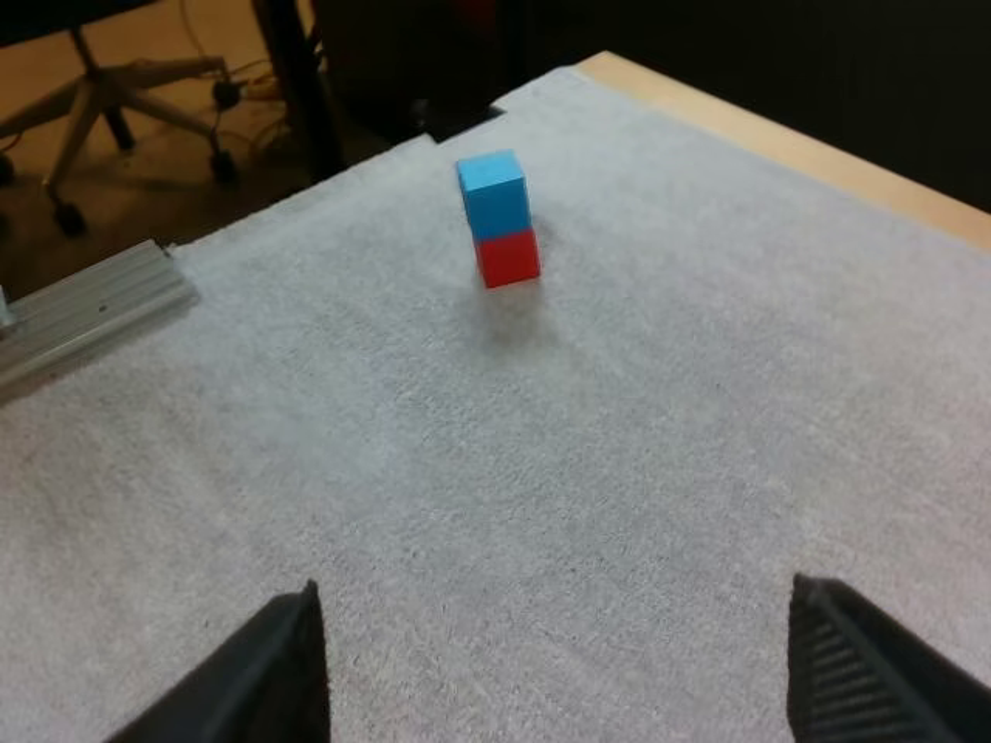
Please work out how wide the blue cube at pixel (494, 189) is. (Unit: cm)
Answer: 3.9 cm
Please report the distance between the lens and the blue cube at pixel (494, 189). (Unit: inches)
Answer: 23.4 in
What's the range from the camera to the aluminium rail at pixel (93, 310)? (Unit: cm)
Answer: 66.7 cm
